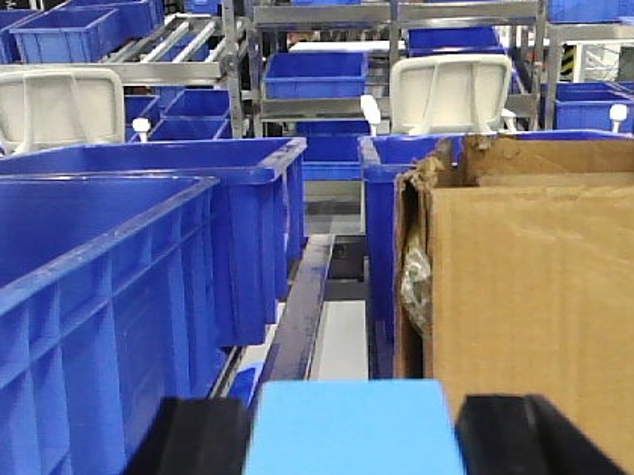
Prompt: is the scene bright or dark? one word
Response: Bright

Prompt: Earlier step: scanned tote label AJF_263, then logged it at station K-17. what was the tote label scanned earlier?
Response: It was AJF_263

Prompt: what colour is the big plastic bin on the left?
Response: The big bin on the left is blue.

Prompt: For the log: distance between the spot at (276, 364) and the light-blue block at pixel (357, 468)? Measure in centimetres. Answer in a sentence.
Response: The distance is about 52.1 cm.

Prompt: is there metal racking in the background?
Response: Yes, there's metal racking behind the bins.

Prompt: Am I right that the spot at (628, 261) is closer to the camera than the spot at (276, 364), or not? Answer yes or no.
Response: Yes

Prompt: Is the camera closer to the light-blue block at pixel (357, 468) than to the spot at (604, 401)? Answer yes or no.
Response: Yes

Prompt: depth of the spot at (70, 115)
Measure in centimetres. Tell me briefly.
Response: Depth: 235.9 cm.

